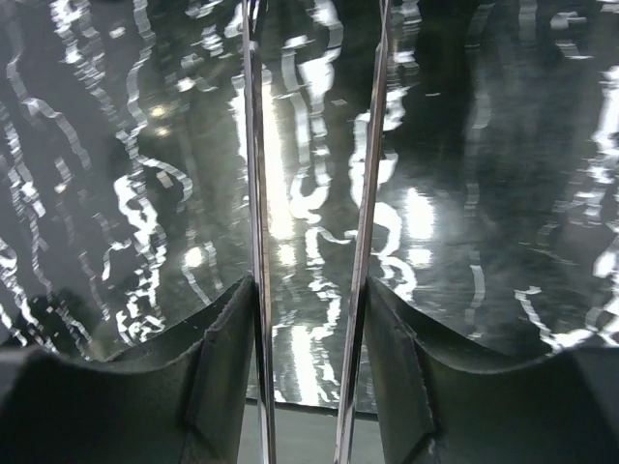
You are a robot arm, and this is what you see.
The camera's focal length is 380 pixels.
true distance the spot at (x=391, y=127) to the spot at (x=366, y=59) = 3.7 cm
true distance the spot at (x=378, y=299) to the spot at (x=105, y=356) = 33.5 cm
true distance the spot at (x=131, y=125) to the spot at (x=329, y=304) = 17.9 cm
